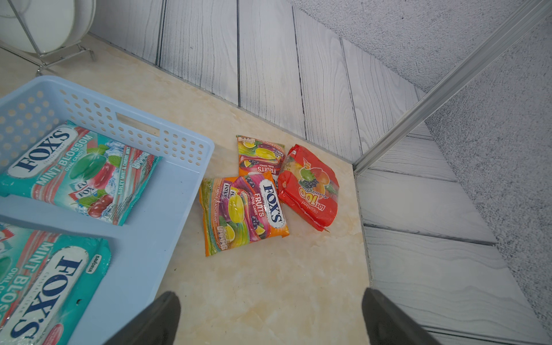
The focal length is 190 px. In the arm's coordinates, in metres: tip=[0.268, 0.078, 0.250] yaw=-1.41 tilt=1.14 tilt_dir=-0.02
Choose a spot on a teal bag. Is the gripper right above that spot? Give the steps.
Teal bag: pixel (52, 266)
Where the gripper would land: (209, 323)
Offset right in the image: about -0.190 m
Offset up in the image: about 0.043 m
Image right, in the arm's axes = (cos(yaw), sin(yaw)) = (cos(-1.41), sin(-1.41)) = (0.160, -0.987)
Image up, in the arm's axes = (-sin(yaw), cos(yaw)) = (0.987, 0.160)
Move = offset right * image right + offset up * image up = -0.190 * (0.160, -0.987) + 0.043 * (0.987, 0.160) = (0.012, 0.194) m
Target = tip + move = (0.268, 0.078) + (0.012, 0.194) = (0.280, 0.272) m
Distance to move = sqrt(0.012^2 + 0.194^2) = 0.194 m
Lined up (within 0.02 m)? 0.194 >= 0.02, so no
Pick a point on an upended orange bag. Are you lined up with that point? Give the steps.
Upended orange bag: pixel (307, 181)
Where the gripper would land: (209, 323)
Offset right in the image: about 0.153 m
Offset up in the image: about 0.239 m
Image right, in the arm's axes = (cos(yaw), sin(yaw)) = (cos(-1.41), sin(-1.41)) = (0.160, -0.987)
Image up, in the arm's axes = (-sin(yaw), cos(yaw)) = (0.987, 0.160)
Move = offset right * image right + offset up * image up = 0.153 * (0.160, -0.987) + 0.239 * (0.987, 0.160) = (0.260, -0.113) m
Target = tip + move = (0.268, 0.078) + (0.260, -0.113) = (0.528, -0.035) m
Distance to move = sqrt(0.260^2 + (-0.113)^2) = 0.283 m
Lined up (within 0.02 m)? 0.283 >= 0.02, so no
